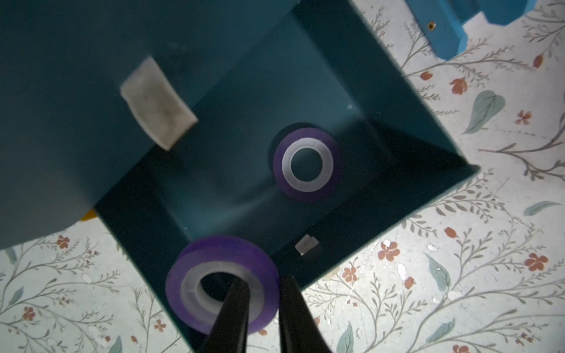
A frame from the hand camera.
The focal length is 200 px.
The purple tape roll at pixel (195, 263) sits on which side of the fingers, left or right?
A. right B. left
B.
